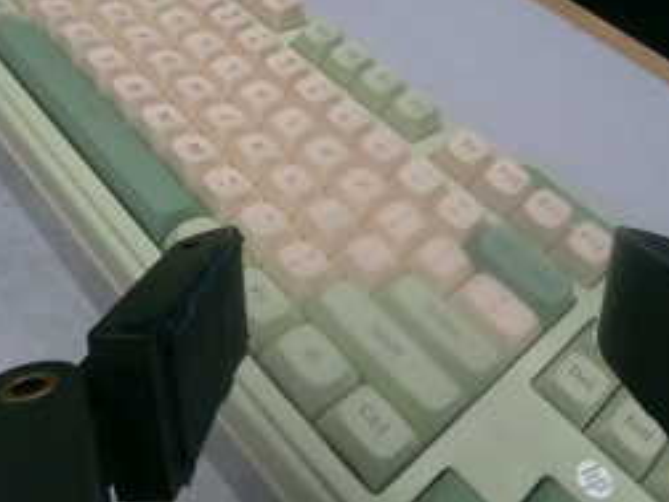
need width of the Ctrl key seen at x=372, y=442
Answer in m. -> About 0.021m across.
